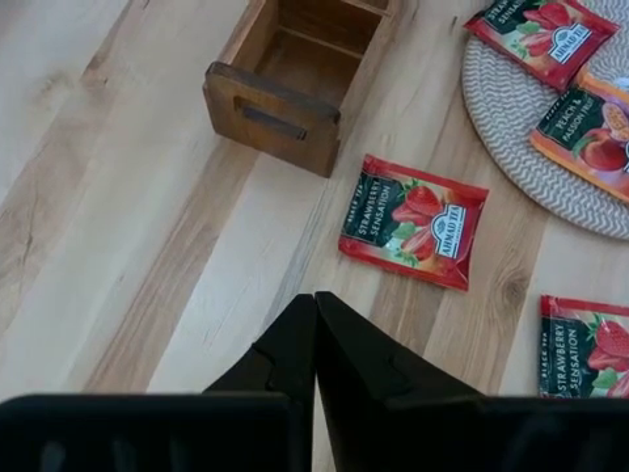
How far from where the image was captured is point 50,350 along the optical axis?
0.726 ft

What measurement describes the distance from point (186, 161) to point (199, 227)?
0.043 m

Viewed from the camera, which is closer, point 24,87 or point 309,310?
point 309,310

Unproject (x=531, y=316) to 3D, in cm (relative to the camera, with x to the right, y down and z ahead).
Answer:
(12.0, 4.5, 24.7)

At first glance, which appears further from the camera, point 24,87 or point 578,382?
point 24,87

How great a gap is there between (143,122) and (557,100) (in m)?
0.257

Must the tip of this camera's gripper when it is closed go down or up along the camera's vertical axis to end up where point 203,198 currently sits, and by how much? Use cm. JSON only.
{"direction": "up", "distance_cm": 4.3}

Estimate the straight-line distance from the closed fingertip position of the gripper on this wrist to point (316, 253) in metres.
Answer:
0.138

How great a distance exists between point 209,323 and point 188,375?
0.098ft

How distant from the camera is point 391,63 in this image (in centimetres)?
28.6

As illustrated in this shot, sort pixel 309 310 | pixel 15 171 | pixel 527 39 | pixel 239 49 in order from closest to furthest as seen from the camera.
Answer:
pixel 309 310 → pixel 239 49 → pixel 15 171 → pixel 527 39

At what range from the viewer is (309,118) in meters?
0.209

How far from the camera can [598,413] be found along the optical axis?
0.121 feet

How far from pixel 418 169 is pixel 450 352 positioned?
10.8cm

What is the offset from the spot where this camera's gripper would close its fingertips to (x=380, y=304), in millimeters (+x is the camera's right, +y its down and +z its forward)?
(36, 18, 132)

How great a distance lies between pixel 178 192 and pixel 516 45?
231 mm

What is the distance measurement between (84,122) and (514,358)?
291 millimetres

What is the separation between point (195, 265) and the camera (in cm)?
24.0

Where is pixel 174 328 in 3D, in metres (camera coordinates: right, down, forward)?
(-0.078, 0.051, 0.230)

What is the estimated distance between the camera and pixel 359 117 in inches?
10.75

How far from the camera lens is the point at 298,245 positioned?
9.75 inches

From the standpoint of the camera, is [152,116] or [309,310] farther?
[152,116]

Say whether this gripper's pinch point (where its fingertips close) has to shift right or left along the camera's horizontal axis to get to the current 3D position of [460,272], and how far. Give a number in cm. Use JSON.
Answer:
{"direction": "right", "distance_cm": 8.0}

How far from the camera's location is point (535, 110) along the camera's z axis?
27.3 centimetres

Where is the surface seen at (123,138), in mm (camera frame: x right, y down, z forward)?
(-120, -61, 258)

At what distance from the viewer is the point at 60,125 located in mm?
257

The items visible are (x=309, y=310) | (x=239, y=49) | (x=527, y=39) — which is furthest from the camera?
(x=527, y=39)
